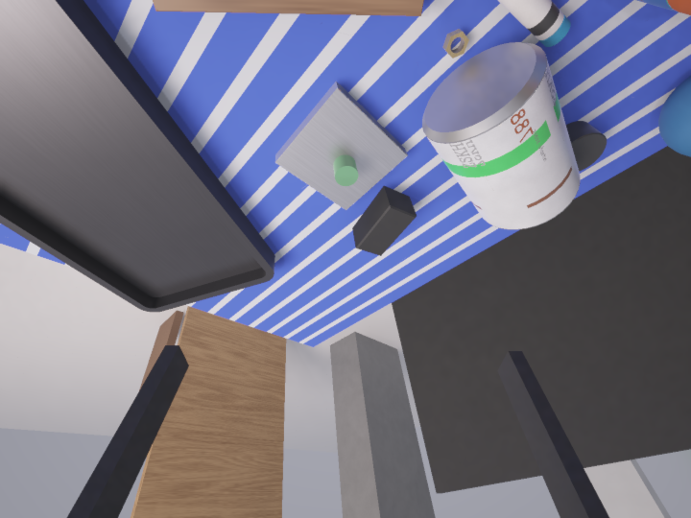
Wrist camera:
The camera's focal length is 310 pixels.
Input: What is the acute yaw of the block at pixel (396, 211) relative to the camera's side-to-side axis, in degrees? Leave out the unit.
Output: 61
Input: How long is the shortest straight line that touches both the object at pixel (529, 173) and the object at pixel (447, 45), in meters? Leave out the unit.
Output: 0.006
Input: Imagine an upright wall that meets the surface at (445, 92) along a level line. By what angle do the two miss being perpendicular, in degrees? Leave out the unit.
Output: 90
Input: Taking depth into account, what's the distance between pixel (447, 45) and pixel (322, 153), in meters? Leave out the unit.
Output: 0.106
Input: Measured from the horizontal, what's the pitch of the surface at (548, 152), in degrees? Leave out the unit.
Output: 25
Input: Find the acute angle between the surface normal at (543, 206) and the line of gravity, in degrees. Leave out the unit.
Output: 2
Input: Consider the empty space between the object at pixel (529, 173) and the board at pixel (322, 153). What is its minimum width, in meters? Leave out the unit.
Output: 0.025
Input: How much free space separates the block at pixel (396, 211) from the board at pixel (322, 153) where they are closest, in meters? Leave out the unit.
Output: 0.013
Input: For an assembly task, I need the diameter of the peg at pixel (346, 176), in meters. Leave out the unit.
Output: 0.018
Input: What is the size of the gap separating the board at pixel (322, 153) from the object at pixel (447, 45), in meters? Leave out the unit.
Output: 0.061
